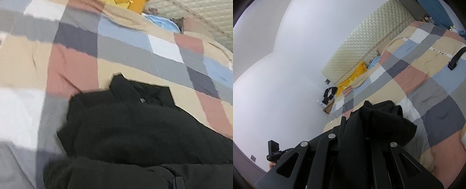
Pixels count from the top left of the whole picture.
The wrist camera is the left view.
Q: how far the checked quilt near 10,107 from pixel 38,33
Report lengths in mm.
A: My estimate is 341mm.
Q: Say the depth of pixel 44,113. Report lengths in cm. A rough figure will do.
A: Roughly 48cm from the viewpoint.
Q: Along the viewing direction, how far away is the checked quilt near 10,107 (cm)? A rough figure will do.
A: It's roughly 45cm from the lens.
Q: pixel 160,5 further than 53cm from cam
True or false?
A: True.
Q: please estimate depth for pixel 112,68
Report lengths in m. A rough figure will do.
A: Approximately 0.72m.
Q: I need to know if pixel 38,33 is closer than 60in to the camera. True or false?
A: True.
